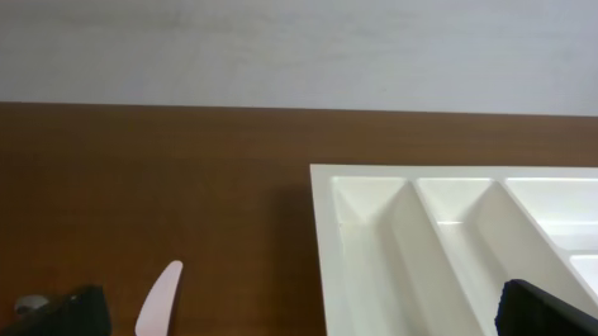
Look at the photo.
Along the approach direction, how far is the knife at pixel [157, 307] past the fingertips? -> about 5.6 in
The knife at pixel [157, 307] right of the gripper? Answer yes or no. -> no
